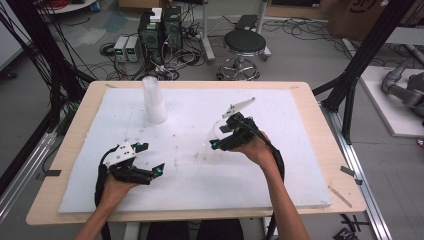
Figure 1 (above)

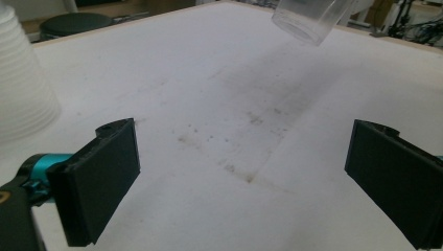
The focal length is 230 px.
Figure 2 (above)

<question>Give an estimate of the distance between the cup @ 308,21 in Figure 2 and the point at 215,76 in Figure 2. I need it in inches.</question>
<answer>5.2 inches.</answer>
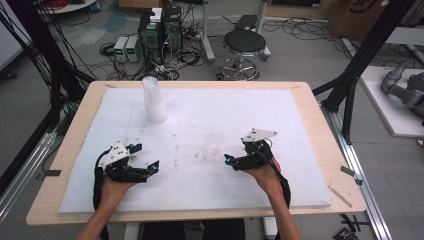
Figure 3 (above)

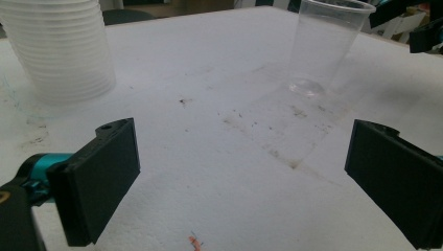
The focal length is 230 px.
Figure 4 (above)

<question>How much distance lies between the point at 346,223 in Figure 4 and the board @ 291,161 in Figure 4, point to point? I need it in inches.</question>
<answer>2.1 inches.</answer>
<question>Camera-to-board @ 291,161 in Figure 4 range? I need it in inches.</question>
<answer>6.9 inches.</answer>
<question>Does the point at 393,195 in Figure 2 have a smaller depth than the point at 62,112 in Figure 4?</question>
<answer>Yep.</answer>
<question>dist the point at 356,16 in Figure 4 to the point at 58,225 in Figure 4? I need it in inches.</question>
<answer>10.4 inches.</answer>
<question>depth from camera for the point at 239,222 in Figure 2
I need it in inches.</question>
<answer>5.8 inches.</answer>
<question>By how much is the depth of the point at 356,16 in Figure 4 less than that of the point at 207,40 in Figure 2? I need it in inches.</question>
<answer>7.7 inches.</answer>
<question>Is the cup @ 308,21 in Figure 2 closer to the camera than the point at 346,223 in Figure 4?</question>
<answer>Nope.</answer>
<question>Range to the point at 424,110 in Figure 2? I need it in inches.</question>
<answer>10.7 inches.</answer>
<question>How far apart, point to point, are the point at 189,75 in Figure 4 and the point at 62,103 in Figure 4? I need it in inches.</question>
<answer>5.1 inches.</answer>
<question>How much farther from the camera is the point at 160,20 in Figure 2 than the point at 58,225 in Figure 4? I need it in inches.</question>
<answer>13.6 inches.</answer>
